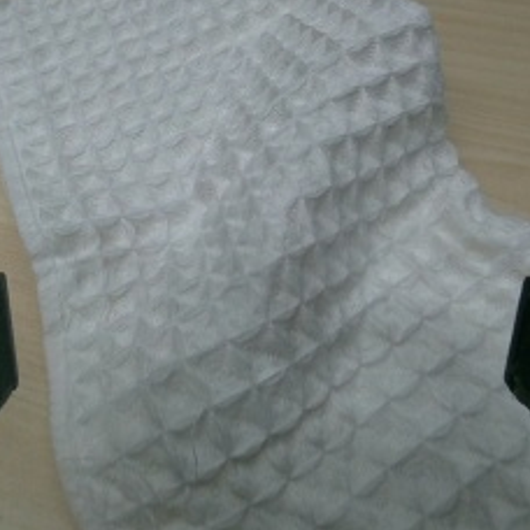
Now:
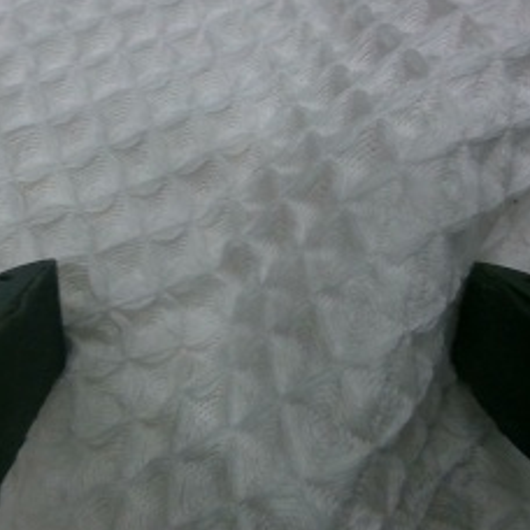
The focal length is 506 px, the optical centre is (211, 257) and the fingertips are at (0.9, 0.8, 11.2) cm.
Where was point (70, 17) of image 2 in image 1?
[99, 64]
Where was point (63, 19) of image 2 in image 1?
[94, 66]
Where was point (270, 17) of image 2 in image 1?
[227, 57]
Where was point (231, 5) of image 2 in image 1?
[201, 51]
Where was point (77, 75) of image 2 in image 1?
[103, 95]
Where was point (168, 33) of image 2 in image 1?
[161, 70]
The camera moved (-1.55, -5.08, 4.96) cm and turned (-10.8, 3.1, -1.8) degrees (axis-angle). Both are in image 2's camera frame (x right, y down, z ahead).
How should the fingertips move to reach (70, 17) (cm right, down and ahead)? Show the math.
Same point in image 1: (99, 64)
Lens distortion: small
With the camera's turn undone = (99, 64) rotated by (10.8, -3.1, 1.8) degrees = (66, -64)
Parallax in y = -64 - 17 = -81 px
Pixels from centre = -64 - 257 = -321 px
Depth = (focal length * move down - pixels from centre * move ahead) / parallax = (506 * (-5.08) - (-321) * 4.96) / (-81) = (-2570.48 - (-1592.16)) / (-81) = -978.32 / (-81) = 12.1 cm
Right of the camera = (x - centre x) * depth / focal length = (70 - 211) * 12.1 / 506 = -3.4 cm
Down from the camera = (y - centre y) * depth / focal length = (17 - 257) * 12.1 / 506 = -5.7 cm
From the fingertips = (right, down, depth) - fingertips = (-3.4, -5.7, 12.1) - (0.9, 0.8, 11.2) = (-4.3, -6.5, 0.9) cm
Between the fingers? no
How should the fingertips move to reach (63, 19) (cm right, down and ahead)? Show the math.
Same point in image 1: (94, 66)
Lens distortion: small
With the camera's turn undone = (94, 66) rotated by (10.8, -3.1, 1.8) degrees = (60, -61)
Parallax in y = -61 - 19 = -80 px
Pixels from centre = -61 - 257 = -318 px
Depth = (focal length * move down - pixels from centre * move ahead) / parallax = (506 * (-5.08) - (-318) * 4.96) / (-80) = (-2570.48 - (-1577.28)) / (-80) = -993.2 / (-80) = 12.4 cm
Right of the camera = (x - centre x) * depth / focal length = (63 - 211) * 12.4 / 506 = -3.6 cm
Down from the camera = (y - centre y) * depth / focal length = (19 - 257) * 12.4 / 506 = -5.8 cm
From the fingertips = (right, down, depth) - fingertips = (-3.6, -5.8, 12.4) - (0.9, 0.8, 11.2) = (-4.5, -6.6, 1.2) cm
Between the fingers? no
